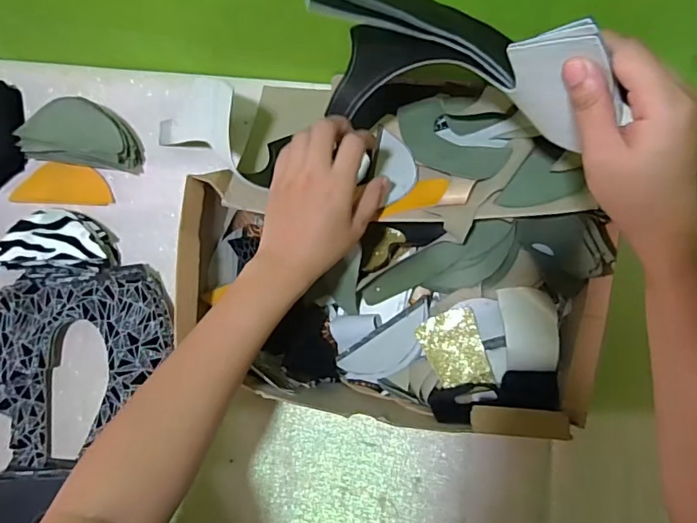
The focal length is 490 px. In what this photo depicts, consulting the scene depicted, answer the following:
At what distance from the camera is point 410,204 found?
1.413 feet

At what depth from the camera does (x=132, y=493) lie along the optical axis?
0.944 ft

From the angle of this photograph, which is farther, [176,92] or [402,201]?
[176,92]

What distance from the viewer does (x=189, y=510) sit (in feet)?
1.572

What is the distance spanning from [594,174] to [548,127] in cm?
8.1

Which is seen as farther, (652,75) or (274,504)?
(274,504)

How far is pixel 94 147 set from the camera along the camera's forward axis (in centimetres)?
50.4

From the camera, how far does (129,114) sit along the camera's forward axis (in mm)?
540

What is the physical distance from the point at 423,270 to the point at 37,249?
385mm

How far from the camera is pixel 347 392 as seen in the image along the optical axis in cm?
44.1

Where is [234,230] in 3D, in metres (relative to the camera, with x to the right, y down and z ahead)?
(-0.114, -0.030, 0.491)

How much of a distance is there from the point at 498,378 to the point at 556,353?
54mm

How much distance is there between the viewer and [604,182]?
27.0 centimetres

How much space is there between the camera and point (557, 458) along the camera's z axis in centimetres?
46.6

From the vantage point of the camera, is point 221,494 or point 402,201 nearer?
point 402,201

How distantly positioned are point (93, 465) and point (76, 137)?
0.349 m

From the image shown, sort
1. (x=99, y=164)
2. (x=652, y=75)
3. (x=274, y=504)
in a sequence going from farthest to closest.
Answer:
(x=99, y=164), (x=274, y=504), (x=652, y=75)

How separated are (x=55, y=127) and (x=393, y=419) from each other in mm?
447

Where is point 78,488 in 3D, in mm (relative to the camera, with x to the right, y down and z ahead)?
(-159, 133, 290)

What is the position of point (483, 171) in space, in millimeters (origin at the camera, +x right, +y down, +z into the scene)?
(119, -79, 433)

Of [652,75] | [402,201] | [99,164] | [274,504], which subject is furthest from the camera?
[99,164]

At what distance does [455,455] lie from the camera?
47.4 cm

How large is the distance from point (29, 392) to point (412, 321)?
390 millimetres
